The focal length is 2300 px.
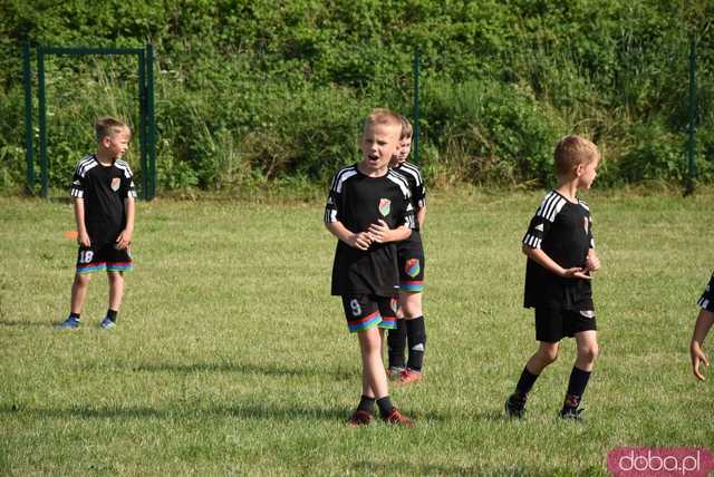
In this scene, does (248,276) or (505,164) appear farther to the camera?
(505,164)

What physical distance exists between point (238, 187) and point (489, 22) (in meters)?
7.85

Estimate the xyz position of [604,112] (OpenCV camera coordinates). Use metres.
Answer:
(4.15, -2.13, 38.66)

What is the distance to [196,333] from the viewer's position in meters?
18.4

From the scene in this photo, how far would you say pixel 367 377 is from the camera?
12789 millimetres

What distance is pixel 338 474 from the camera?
10836 mm

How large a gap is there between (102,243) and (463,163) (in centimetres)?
1808

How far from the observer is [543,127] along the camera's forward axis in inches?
1447

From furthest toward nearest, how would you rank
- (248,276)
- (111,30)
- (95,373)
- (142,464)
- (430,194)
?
(111,30), (430,194), (248,276), (95,373), (142,464)

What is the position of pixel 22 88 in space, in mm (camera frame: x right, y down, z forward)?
(-5619, -2523, 38719)

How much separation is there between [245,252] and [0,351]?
10.4 m

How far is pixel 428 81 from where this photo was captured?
3850cm

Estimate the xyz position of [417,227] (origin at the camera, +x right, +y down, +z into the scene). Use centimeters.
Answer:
(41, -7, 1550)

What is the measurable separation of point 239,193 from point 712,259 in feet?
40.5

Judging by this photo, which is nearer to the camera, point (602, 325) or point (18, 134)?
point (602, 325)

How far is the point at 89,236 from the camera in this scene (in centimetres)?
1966

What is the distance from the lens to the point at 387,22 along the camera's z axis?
43.4 m

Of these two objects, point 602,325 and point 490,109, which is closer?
point 602,325

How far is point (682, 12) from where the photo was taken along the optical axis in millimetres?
42531

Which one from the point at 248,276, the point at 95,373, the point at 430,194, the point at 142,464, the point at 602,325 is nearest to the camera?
the point at 142,464

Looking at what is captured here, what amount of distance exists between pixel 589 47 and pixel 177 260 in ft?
50.3

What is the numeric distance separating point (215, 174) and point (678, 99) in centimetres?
786

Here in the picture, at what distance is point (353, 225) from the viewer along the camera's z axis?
41.9 ft
